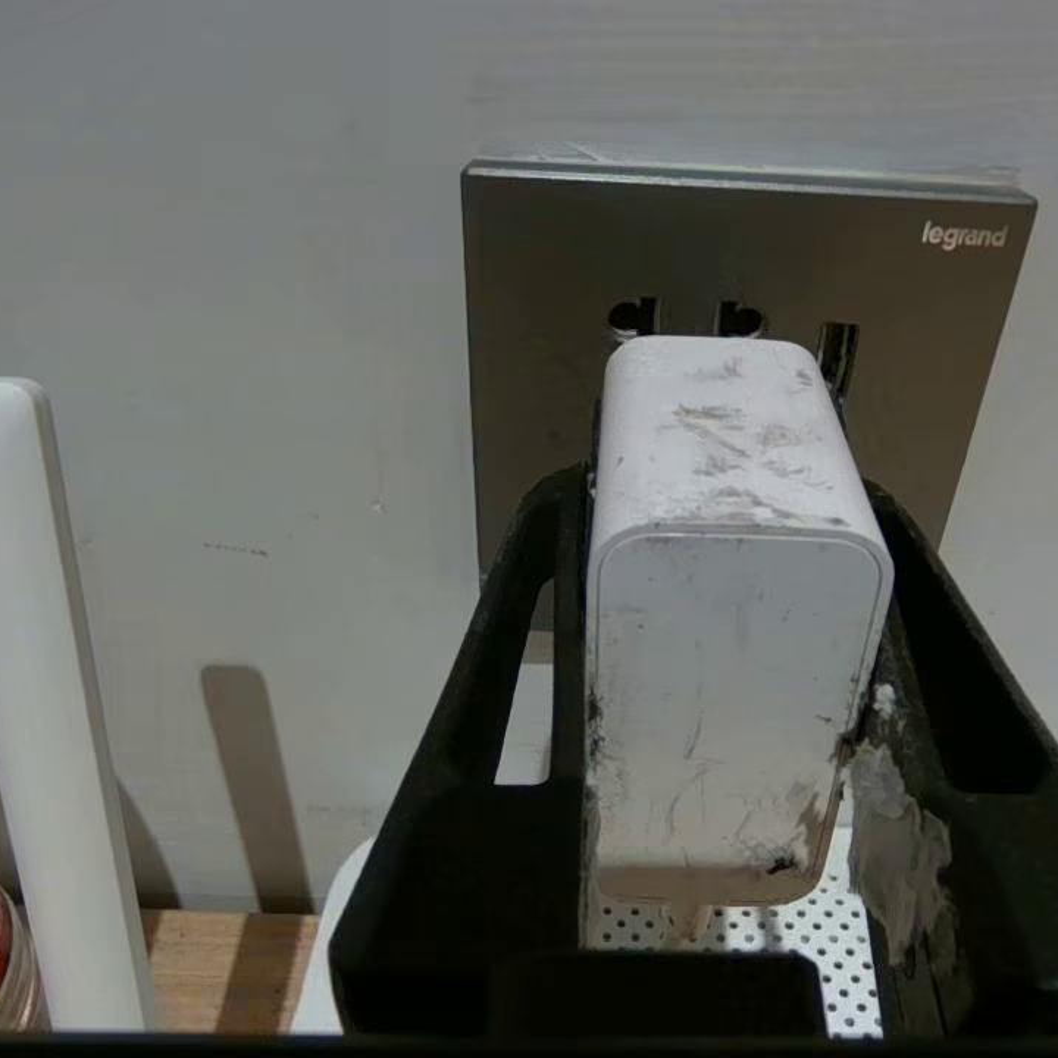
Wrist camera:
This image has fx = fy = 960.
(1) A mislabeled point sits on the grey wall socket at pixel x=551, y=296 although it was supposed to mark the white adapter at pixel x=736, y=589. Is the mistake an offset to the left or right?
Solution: Left.
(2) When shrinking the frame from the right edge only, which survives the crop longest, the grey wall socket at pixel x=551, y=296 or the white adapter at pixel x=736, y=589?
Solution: The grey wall socket.
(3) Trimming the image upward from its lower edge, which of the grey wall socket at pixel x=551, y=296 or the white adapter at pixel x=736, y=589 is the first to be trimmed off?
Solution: The white adapter.
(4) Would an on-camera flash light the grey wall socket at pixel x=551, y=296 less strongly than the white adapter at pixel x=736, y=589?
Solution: Yes.
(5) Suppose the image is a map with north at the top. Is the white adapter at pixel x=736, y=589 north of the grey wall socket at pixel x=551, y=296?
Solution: No.
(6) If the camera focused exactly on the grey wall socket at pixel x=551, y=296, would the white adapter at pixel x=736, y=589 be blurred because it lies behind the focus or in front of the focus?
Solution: In front of the focus.
